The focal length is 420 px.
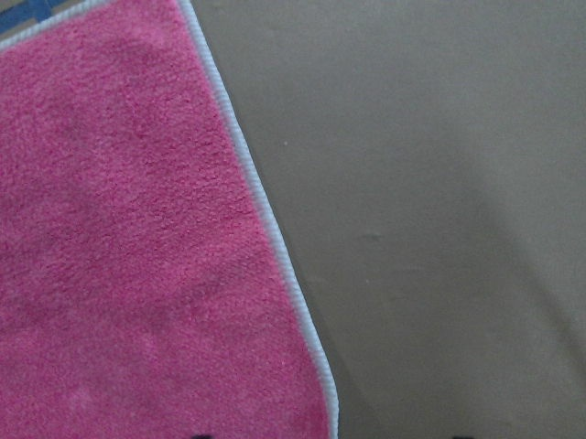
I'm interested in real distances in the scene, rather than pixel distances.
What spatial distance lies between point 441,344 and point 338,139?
99mm

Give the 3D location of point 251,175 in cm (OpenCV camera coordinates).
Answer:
(-1.9, -1.9, 19.1)

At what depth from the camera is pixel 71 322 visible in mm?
199

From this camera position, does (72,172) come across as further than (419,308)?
Yes

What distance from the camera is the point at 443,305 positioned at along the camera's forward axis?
17.9cm

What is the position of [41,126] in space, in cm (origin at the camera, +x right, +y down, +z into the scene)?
(-12.2, -4.4, 20.3)

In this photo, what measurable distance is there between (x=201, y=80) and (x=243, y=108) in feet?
0.07

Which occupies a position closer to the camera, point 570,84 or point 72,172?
point 570,84

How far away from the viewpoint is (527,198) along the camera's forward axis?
0.18 metres

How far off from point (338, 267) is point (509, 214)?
7.5cm

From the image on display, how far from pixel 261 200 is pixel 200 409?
0.319 feet

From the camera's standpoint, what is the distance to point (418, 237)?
0.18 meters

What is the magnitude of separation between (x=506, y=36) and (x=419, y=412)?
0.539ft

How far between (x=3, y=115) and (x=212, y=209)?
116 millimetres

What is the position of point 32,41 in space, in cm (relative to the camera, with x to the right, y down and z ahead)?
(-12.8, -8.6, 20.6)

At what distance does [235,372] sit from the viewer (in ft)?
0.62

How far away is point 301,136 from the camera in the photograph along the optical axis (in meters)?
0.19

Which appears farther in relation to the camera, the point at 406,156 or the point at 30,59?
the point at 30,59

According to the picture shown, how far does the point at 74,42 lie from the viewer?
20.2cm

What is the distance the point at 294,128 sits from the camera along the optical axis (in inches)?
7.49

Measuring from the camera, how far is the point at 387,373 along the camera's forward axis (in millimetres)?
181
